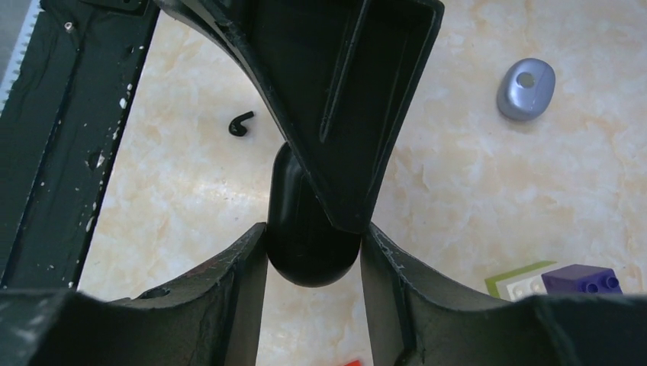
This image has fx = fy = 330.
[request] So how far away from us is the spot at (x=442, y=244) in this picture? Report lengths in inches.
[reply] 12.7 inches.
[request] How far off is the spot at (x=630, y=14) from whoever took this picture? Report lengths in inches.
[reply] 14.2 inches.
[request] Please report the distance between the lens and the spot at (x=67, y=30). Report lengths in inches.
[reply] 13.4 inches.
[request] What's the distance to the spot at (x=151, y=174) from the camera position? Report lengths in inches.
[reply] 12.9 inches.
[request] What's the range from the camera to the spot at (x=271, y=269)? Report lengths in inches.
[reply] 12.5 inches.
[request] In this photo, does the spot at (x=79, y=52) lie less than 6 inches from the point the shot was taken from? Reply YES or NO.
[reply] NO.
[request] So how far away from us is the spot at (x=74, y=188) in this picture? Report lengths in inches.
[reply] 12.7 inches.
